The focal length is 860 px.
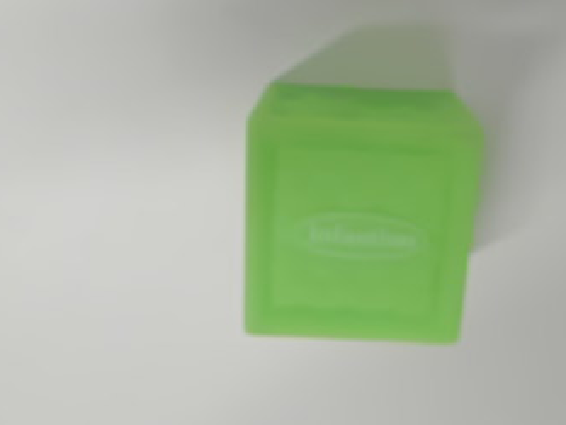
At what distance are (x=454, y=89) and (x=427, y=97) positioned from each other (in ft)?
0.06

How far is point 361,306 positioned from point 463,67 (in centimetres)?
8.2

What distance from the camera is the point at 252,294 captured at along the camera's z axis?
0.639 feet

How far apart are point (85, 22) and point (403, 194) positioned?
109 millimetres

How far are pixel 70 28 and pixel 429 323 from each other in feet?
0.42

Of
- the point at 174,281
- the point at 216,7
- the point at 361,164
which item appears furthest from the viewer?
the point at 174,281

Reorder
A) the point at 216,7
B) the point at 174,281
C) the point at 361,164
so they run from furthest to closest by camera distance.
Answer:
1. the point at 174,281
2. the point at 216,7
3. the point at 361,164

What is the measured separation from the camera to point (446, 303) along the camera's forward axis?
0.641 feet

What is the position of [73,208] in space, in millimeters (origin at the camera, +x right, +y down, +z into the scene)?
(-61, -1, 260)

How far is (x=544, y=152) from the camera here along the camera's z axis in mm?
243

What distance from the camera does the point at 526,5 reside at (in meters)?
0.23

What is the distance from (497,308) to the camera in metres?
0.26

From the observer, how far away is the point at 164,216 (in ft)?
0.85

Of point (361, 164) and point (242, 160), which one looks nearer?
point (361, 164)

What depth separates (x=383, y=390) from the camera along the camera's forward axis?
0.878 feet

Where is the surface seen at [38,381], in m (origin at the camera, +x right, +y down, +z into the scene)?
(-0.077, 0.053, 0.277)

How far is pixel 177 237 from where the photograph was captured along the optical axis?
0.852 ft

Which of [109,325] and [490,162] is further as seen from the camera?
[109,325]

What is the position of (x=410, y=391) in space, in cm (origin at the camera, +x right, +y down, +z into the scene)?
(4.0, 5.6, 26.7)

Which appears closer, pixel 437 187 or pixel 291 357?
pixel 437 187

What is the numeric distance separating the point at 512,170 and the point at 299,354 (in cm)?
8.6

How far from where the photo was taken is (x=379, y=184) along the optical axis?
190 mm

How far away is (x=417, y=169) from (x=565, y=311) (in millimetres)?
96
